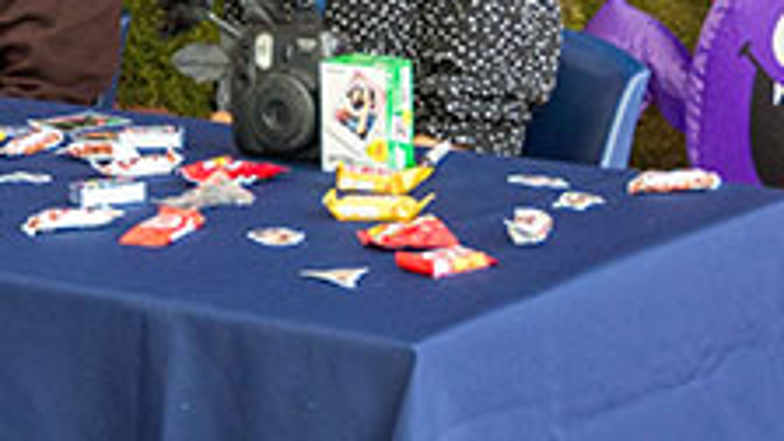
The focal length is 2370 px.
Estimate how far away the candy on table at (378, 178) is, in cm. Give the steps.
Edges: (334, 183), (429, 177)
Physical size ≈ 8.0 cm
Size in the image = √((429 − 334)² + (183 − 177)²) = 95 px
Distance = focal length × physical size ÷ size in the image = 2370 × 8.0 ÷ 95 = 199.6 cm
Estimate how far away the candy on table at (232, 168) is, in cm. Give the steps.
Edges: (181, 171), (283, 168)
Physical size ≈ 8.9 cm
Size in the image = √((283 − 181)² + (171 − 168)²) = 102 px
Distance = focal length × physical size ÷ size in the image = 2370 × 8.9 ÷ 102 = 206.8 cm
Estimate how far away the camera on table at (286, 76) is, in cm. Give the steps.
Edges: (307, 7), (285, 164)
Physical size ≈ 14.0 cm
Size in the image = √((307 − 285)² + (164 − 7)²) = 159 px
Distance = focal length × physical size ÷ size in the image = 2370 × 14.0 ÷ 159 = 208.7 cm
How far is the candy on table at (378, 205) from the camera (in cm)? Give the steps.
Edges: (323, 203), (420, 208)
Physical size ≈ 7.7 cm
Size in the image = √((420 − 323)² + (208 − 203)²) = 97 px
Distance = focal length × physical size ÷ size in the image = 2370 × 7.7 ÷ 97 = 188.1 cm
